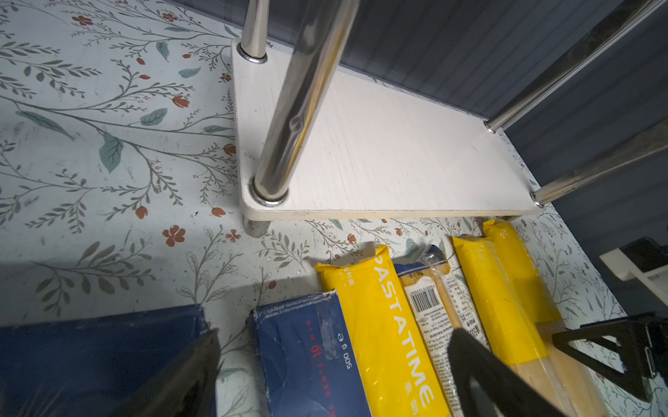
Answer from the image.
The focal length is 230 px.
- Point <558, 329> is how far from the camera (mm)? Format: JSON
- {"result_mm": 324}
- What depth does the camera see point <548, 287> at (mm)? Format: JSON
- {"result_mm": 418}
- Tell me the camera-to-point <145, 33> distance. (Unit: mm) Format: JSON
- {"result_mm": 282}
